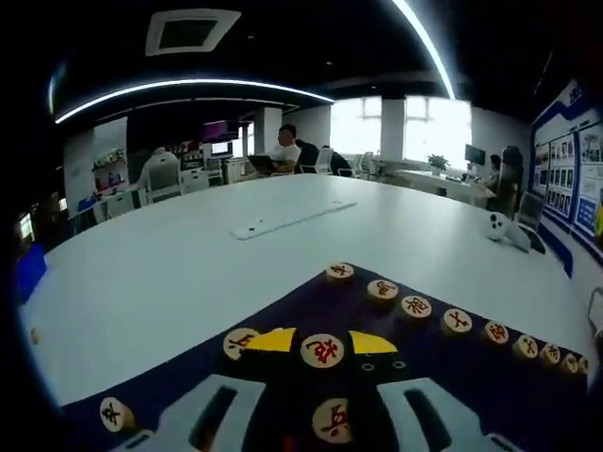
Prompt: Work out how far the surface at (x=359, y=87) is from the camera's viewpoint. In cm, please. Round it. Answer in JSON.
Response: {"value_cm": 360}

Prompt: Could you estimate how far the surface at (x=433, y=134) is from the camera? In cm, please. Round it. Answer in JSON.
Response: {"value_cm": 341}

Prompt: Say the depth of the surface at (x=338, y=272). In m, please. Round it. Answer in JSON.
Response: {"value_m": 0.19}

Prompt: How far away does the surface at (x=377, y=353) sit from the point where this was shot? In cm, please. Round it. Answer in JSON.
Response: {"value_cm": 8}

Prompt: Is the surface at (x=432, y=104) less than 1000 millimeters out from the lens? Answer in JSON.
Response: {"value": false}

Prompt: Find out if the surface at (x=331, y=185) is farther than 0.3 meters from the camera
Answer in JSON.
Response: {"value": true}

